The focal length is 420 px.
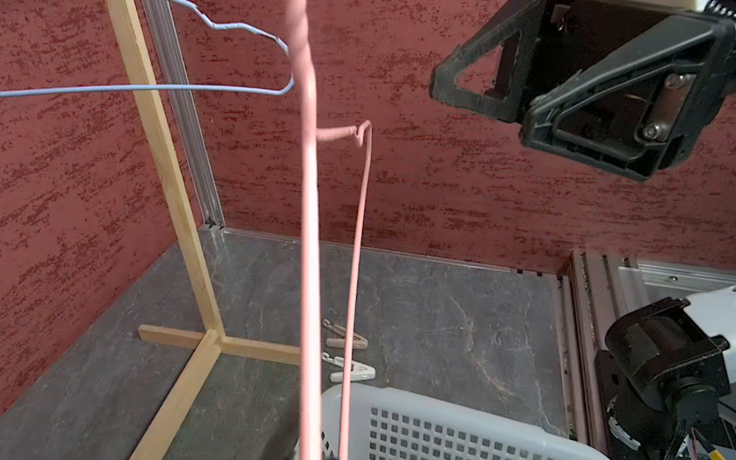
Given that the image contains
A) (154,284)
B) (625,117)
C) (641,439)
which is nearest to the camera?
(625,117)

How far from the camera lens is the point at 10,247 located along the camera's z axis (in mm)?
508

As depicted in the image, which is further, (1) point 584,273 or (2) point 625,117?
(1) point 584,273

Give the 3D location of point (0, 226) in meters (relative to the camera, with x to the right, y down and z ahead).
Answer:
(-0.489, -0.005, 0.493)

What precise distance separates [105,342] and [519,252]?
0.716m

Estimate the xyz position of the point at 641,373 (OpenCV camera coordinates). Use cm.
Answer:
(24.0, 12.1, 40.8)

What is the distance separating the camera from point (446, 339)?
0.613 metres

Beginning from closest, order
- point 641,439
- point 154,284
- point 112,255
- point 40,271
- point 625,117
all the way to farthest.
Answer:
point 625,117 < point 641,439 < point 40,271 < point 112,255 < point 154,284

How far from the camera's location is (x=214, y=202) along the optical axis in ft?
3.019

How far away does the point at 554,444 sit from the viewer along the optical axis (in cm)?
37.3

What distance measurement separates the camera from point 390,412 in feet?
1.337

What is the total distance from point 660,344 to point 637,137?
28.0 cm

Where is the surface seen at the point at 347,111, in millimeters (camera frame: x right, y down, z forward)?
(-41, -192, 739)

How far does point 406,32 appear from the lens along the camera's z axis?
651mm

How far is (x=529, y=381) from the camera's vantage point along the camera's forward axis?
556 millimetres

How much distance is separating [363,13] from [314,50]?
10.0 centimetres

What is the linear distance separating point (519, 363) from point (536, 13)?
44.2 cm

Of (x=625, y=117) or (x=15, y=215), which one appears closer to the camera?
(x=625, y=117)

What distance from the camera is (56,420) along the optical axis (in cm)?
50.0

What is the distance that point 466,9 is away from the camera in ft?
2.031

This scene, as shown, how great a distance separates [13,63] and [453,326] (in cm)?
68.9

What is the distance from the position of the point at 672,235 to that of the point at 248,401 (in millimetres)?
671

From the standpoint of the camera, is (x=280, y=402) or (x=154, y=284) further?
(x=154, y=284)
